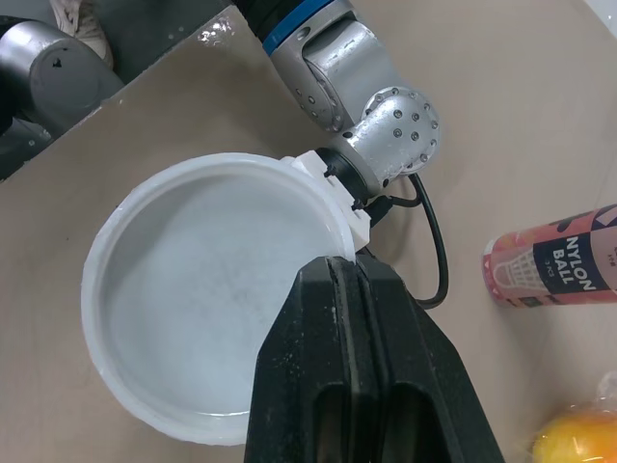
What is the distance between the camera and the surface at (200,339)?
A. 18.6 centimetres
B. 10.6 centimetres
B
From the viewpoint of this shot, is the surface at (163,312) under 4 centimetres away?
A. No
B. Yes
A
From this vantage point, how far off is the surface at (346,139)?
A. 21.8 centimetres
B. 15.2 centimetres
A
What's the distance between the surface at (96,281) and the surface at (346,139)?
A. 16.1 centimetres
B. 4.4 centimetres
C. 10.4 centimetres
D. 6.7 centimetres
A
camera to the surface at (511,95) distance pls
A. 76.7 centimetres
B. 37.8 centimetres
B
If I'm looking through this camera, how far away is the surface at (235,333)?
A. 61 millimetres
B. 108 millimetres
B
